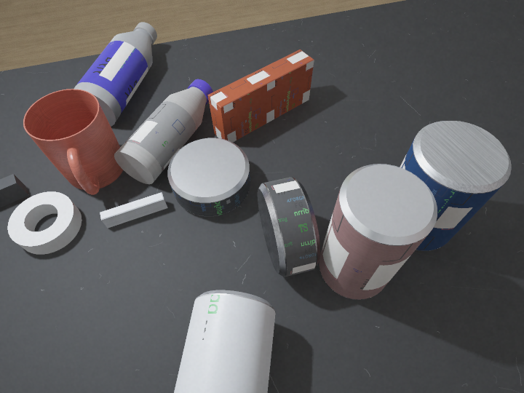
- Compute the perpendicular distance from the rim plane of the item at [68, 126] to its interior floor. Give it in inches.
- 3.2 in
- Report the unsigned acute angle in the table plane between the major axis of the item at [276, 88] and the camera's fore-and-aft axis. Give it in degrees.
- 54 deg
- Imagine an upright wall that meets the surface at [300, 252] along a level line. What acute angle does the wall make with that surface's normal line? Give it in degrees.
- 59 deg
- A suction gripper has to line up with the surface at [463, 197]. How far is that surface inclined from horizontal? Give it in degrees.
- 90 deg
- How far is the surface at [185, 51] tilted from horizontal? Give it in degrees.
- 0 deg
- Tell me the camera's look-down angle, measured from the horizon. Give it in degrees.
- 57 deg
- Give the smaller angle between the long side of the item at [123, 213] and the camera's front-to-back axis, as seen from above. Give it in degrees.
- 69 deg
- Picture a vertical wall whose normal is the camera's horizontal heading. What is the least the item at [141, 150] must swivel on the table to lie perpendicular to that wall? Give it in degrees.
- 27 deg
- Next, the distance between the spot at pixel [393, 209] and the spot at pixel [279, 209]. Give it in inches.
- 3.4 in
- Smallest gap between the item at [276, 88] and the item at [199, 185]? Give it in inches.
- 0.6 in
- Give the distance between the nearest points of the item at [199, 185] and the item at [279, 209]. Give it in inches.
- 0.9 in
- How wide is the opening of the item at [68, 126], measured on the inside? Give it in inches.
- 2.7 in
